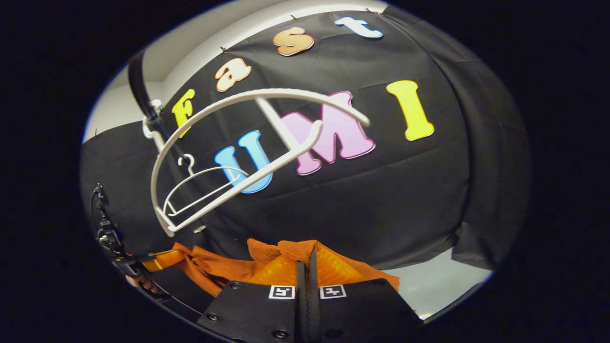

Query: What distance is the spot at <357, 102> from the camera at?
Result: Roughly 54.2 centimeters.
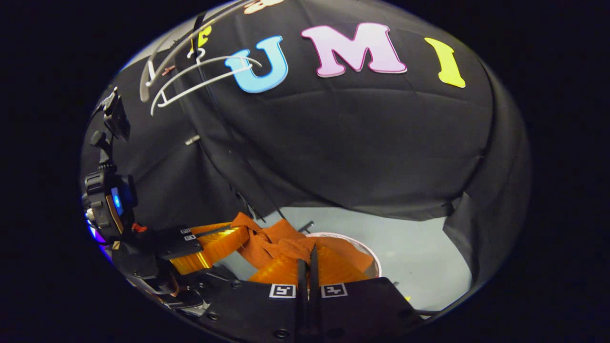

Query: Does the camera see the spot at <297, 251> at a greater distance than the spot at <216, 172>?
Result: No.
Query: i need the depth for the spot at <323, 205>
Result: Roughly 115.9 centimeters.
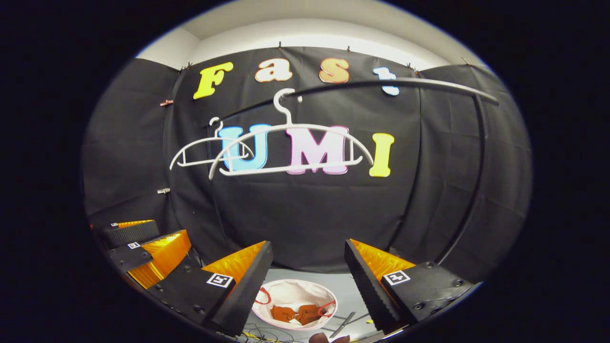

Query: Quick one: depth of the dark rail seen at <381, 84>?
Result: Roughly 17.0 centimeters.
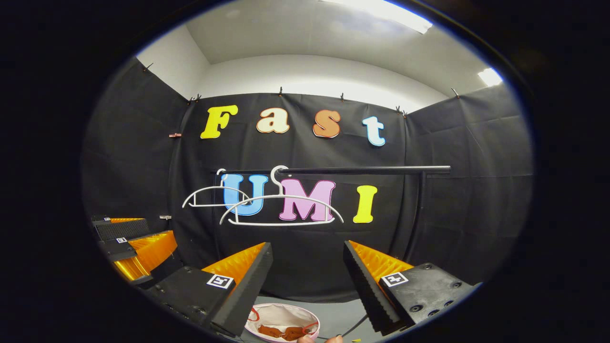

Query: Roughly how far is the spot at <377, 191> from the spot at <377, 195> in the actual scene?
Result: Roughly 2.9 centimeters.
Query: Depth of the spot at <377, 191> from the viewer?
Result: Roughly 104.5 centimeters.
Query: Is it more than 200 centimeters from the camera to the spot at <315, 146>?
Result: No.
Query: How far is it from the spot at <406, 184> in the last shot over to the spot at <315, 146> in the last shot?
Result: Roughly 83.2 centimeters.
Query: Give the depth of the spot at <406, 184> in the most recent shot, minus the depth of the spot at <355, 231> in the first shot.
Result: 36.0 centimeters.
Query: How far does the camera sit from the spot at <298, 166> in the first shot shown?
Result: Roughly 65.6 centimeters.
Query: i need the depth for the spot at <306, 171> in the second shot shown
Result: Roughly 86.8 centimeters.
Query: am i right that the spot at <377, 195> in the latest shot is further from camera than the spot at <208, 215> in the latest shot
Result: Yes.
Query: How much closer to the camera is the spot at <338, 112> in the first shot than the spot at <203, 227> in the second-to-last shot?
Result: 31.1 centimeters.
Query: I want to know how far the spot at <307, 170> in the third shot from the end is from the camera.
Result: Roughly 86.1 centimeters.
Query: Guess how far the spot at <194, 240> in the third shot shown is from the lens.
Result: Roughly 86.5 centimeters.
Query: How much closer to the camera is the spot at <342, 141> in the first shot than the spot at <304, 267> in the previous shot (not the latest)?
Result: 43.4 centimeters.
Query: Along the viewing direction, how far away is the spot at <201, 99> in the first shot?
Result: Roughly 64.3 centimeters.
